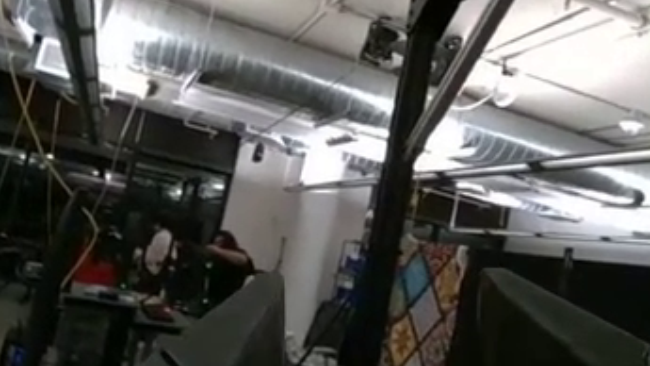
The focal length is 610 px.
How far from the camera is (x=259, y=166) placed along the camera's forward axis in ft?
19.342

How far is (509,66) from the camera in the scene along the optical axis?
419.8cm

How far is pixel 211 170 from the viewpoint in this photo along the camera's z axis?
580.0cm

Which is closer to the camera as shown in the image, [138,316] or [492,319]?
[492,319]

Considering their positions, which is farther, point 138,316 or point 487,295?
point 138,316

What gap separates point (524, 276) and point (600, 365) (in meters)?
3.491

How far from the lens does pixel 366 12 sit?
4086mm

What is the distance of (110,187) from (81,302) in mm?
2003

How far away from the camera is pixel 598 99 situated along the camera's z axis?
4.435 m

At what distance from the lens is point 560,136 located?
5030 millimetres

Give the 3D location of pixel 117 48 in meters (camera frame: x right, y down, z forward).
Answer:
(-1.552, -1.009, 4.553)

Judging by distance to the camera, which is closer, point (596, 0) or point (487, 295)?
point (487, 295)

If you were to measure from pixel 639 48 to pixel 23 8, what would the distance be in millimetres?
4072

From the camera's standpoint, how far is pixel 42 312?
1.151m

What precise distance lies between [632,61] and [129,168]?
414.9cm

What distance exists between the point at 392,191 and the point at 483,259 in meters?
2.937

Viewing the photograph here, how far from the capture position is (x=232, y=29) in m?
4.639

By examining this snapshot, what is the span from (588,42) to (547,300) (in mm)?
3972

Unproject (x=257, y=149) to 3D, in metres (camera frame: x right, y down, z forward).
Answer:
(-0.655, -0.319, 5.907)

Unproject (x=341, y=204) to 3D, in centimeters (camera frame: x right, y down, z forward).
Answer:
(15.8, 20.3, 574.6)

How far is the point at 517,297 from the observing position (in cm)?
9.1
